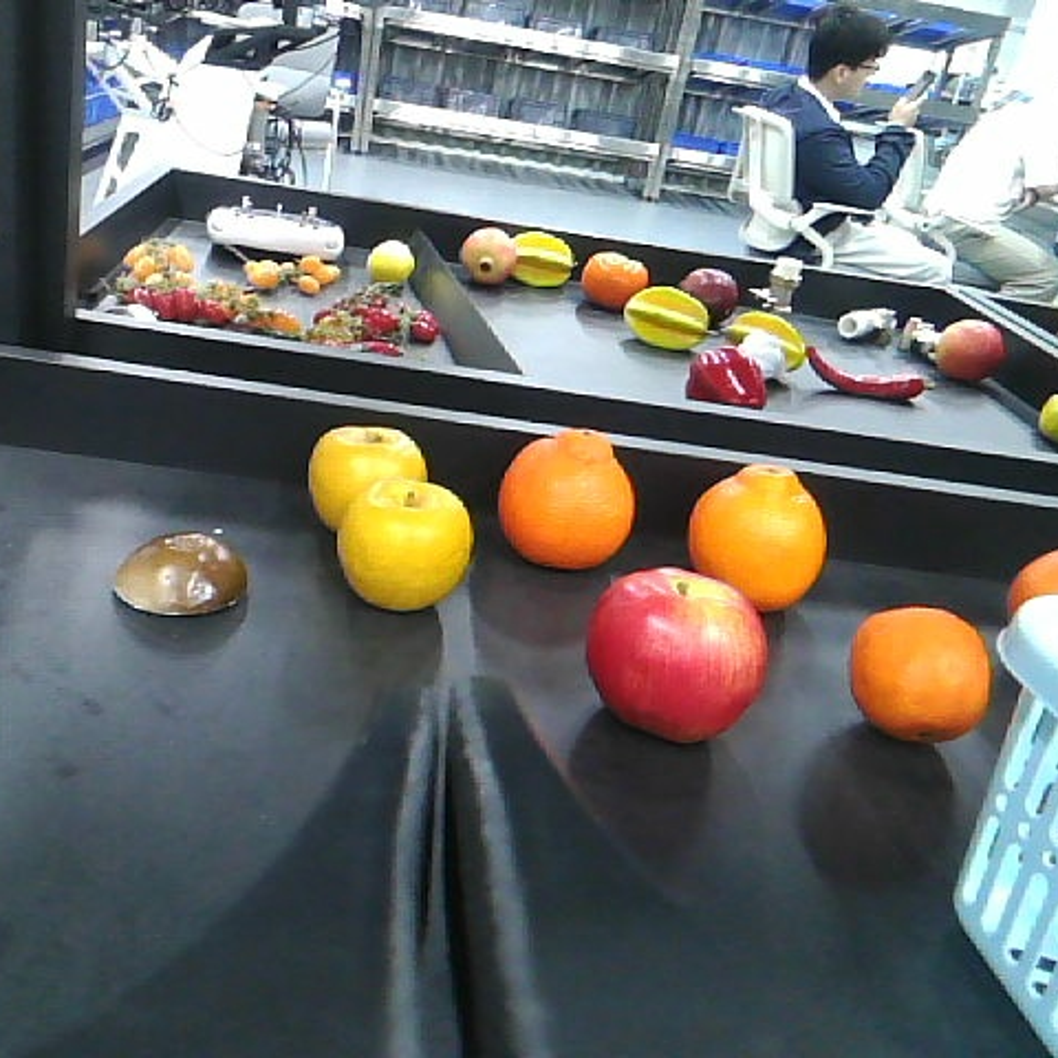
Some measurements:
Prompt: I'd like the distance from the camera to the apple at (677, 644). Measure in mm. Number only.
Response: 567

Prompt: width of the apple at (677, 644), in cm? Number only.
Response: 9.3

